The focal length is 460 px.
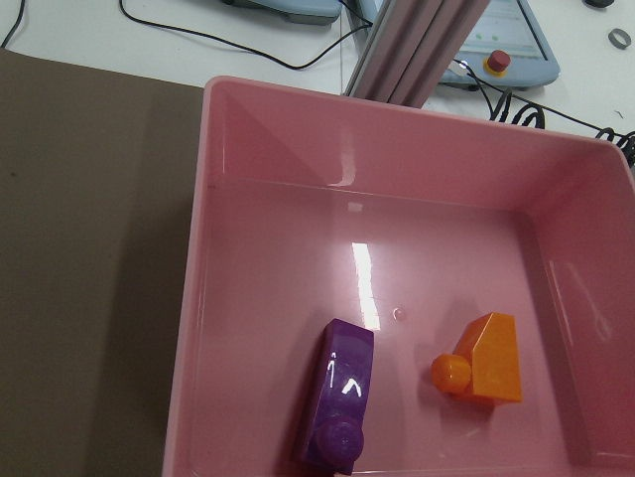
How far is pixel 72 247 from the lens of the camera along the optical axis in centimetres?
32.5

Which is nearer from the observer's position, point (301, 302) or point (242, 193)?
point (301, 302)

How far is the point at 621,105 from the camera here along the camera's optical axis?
0.76 metres

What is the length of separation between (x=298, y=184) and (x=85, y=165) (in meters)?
0.17

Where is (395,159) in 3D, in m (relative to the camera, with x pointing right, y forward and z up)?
(0.062, 0.370, 0.065)

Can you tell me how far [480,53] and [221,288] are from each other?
541 mm

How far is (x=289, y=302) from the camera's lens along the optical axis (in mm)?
346

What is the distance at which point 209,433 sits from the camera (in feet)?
0.96

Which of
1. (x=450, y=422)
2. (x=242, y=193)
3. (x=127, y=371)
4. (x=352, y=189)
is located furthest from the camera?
(x=352, y=189)

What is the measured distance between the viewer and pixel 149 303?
32.1cm

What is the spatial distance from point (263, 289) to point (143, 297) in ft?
0.28

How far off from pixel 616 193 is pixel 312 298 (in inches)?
9.98

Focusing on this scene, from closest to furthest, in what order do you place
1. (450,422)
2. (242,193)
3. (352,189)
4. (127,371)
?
(127,371)
(450,422)
(242,193)
(352,189)

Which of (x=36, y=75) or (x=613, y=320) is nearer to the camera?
(x=613, y=320)

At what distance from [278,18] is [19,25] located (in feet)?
1.03

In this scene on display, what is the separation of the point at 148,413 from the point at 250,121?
0.673 feet

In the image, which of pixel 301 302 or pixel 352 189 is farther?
pixel 352 189

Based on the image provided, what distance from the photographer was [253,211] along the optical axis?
0.37m

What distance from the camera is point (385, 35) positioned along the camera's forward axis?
0.33 m

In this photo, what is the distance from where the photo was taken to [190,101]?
405 millimetres

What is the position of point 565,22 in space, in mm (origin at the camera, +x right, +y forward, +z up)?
(446, 829, 395)

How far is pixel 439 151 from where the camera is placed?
0.36m

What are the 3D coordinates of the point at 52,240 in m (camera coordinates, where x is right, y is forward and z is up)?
(-0.187, 0.323, 0.000)
